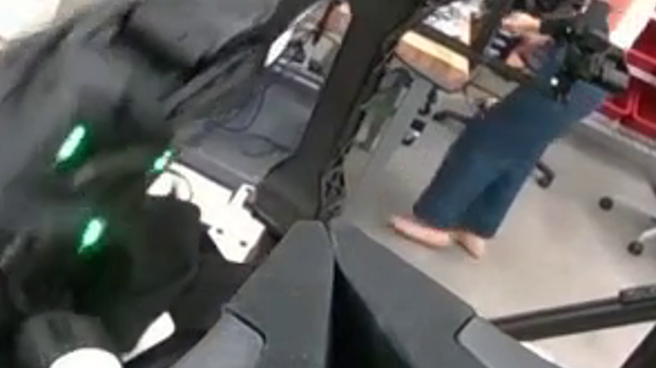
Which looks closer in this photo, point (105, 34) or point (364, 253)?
point (364, 253)

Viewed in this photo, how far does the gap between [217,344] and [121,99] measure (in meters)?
0.32

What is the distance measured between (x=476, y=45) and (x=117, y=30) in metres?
1.77

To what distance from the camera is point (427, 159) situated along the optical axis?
3586mm

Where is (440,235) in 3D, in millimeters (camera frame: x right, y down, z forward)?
(423, 193, 2861)

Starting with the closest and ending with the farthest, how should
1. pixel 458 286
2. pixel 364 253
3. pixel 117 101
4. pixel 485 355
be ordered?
pixel 485 355
pixel 364 253
pixel 117 101
pixel 458 286

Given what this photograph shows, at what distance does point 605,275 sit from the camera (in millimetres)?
3298

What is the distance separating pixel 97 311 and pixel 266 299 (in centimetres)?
39.6

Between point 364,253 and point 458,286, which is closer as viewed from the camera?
point 364,253

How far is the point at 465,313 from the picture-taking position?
0.257 ft

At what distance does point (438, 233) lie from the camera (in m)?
2.85

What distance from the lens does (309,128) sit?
2.241ft

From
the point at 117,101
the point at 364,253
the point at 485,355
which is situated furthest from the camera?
the point at 117,101

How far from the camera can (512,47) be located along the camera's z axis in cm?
208.1

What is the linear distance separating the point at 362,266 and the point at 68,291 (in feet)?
1.21

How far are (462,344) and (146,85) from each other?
33.2cm

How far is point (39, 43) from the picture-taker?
1.215 ft

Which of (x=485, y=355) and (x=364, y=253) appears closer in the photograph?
(x=485, y=355)

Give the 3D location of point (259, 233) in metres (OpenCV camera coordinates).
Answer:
(-0.080, 0.055, 0.824)

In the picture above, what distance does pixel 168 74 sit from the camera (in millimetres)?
386

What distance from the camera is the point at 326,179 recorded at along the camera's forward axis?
692 millimetres

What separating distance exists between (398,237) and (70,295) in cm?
245.3

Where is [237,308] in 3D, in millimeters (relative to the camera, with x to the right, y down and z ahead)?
(-10, 13, 78)
